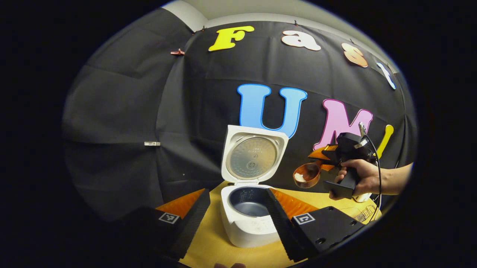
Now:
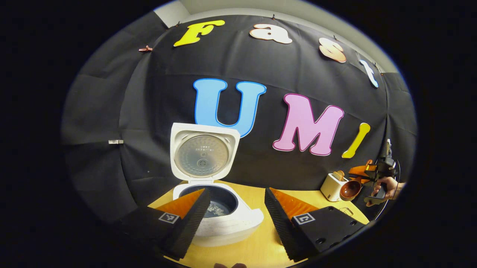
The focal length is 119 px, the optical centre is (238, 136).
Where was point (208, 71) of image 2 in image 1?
[250, 77]
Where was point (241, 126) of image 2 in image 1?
[286, 129]
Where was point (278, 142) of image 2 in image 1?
[318, 145]
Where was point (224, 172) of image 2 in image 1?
[269, 174]
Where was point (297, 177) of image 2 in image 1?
[332, 180]
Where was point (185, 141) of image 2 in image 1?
[240, 143]
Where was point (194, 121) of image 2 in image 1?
[239, 125]
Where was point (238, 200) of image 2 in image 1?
hidden
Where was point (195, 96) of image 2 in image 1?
[239, 100]
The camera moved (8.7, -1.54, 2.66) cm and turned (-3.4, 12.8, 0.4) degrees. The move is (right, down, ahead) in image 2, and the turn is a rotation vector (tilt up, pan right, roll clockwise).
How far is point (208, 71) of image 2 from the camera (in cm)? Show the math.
In image 1: (250, 77)
Lens distortion: too large to triangulate
Estimated depth ~ 48.3 cm
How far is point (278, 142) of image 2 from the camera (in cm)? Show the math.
In image 1: (318, 145)
Lens distortion: too large to triangulate
Estimated depth ~ 53.6 cm
